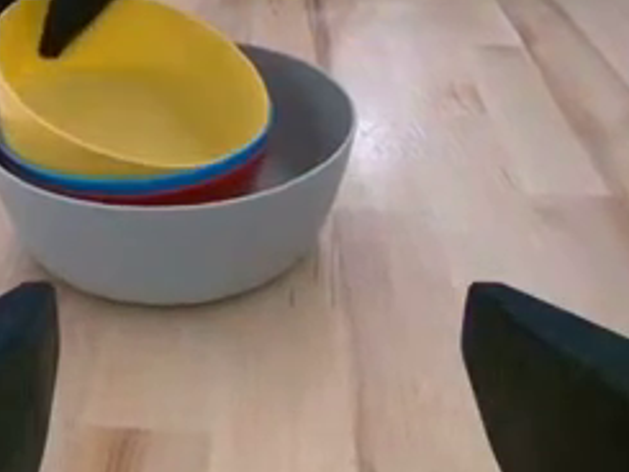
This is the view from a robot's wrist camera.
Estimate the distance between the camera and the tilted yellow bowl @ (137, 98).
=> The camera is 363mm from the tilted yellow bowl @ (137, 98).
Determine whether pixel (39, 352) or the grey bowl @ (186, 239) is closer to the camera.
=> That would be pixel (39, 352).
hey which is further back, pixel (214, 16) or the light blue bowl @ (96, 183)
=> Pixel (214, 16), by depth.
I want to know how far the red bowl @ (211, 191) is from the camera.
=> 311mm, roughly.
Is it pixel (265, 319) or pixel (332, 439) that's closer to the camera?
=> Pixel (332, 439) is in front.
